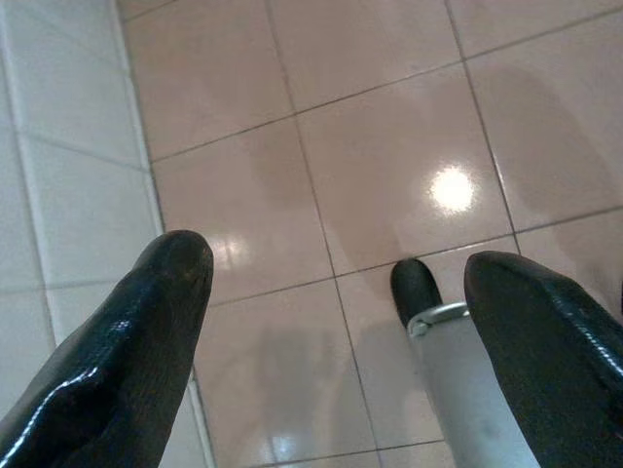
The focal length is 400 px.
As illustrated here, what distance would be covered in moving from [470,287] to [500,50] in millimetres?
653

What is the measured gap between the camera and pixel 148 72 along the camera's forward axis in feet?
2.52

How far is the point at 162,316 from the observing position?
0.07 meters

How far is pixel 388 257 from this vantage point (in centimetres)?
65.5

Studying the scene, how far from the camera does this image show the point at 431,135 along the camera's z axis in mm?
640

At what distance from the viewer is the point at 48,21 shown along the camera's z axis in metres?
0.57

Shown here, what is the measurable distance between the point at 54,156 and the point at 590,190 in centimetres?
74.9

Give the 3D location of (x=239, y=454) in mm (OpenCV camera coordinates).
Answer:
(-132, 397, 709)

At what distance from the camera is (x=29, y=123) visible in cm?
49.3

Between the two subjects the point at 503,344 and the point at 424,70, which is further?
the point at 424,70

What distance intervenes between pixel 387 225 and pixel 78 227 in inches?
17.79

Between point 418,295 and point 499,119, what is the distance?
0.993ft

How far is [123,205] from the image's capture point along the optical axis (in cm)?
63.1

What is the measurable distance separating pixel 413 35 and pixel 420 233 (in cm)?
32.5

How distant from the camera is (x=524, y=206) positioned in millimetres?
605

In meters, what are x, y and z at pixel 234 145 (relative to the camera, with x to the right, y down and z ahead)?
(-0.145, -0.158, 0.723)

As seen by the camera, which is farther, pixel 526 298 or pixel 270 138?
pixel 270 138

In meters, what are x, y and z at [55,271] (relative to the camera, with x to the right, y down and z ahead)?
(-0.308, 0.046, 0.473)

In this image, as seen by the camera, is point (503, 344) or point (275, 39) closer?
point (503, 344)

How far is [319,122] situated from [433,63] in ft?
0.68

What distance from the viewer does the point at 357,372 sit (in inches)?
26.24
